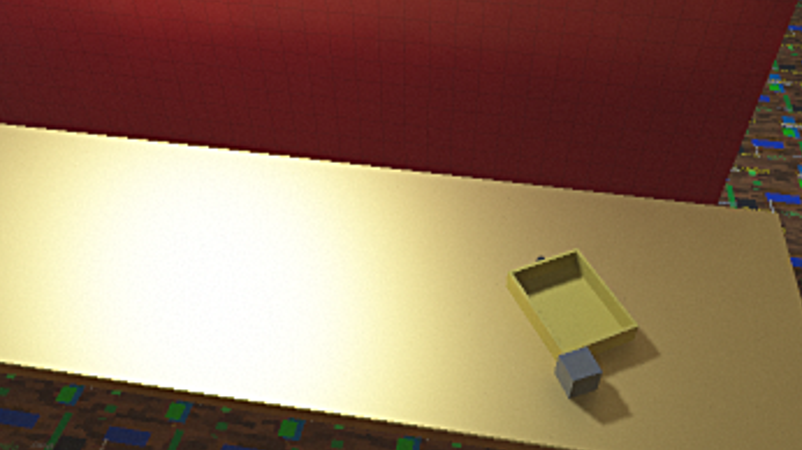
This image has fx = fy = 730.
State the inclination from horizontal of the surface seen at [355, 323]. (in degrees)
0
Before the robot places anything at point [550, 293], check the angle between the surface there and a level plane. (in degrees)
0
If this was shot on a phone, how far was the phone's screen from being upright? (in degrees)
45
